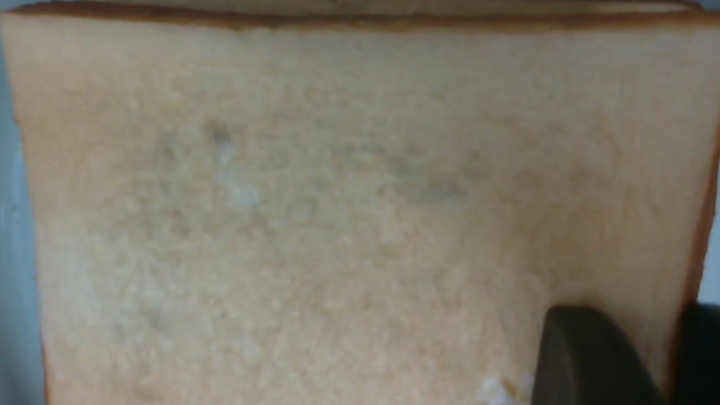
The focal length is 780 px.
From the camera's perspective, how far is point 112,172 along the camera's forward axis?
128 mm

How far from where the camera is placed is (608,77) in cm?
10.3

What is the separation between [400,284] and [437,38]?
0.04 m

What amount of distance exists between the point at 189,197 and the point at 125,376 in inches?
1.37

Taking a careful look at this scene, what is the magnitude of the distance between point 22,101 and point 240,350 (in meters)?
0.06

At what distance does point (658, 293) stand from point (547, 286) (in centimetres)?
1.5

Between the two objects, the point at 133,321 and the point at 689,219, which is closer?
the point at 689,219

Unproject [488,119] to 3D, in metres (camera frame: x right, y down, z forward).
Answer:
(0.018, -0.012, 0.111)

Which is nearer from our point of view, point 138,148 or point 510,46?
point 510,46

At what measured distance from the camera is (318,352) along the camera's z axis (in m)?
0.13

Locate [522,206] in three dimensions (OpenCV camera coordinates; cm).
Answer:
(2.3, 0.1, 11.1)

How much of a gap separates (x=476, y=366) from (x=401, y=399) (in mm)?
14

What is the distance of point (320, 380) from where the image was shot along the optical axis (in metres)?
0.13

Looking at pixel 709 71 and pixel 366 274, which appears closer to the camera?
pixel 709 71

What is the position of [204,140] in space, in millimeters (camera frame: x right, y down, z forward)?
(-25, -10, 126)

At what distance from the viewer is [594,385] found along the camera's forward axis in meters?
0.10

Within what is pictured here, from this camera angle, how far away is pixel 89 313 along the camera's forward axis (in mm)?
135

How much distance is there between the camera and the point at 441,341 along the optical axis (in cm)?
12.9

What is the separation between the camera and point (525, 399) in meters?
0.13

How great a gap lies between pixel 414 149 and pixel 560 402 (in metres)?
0.04

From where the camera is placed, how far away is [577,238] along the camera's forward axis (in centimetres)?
11.0
